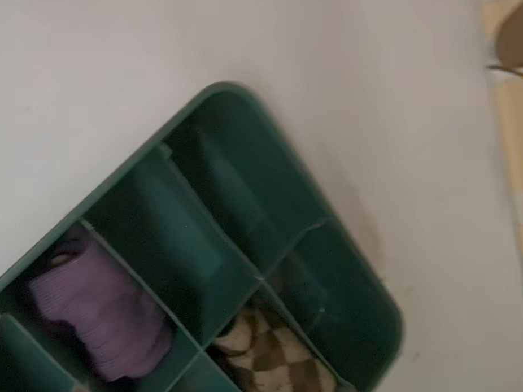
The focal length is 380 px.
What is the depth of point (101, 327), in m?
0.233
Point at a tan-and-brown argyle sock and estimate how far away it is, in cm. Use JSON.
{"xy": [281, 364], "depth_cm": 27.3}
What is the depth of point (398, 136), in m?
0.395
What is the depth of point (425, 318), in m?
0.420
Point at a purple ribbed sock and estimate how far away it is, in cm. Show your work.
Location: (106, 323)
Edges: (51, 259), (156, 367)
Size in pixels = √((156 − 51)² + (367 − 259)²) = 151 px
Real size ≈ 9.7 cm
Distance from the camera = focal length × real size ÷ size in pixels = 380 × 9.7 ÷ 151 = 24.4 cm
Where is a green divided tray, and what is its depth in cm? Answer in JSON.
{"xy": [182, 247], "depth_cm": 31.1}
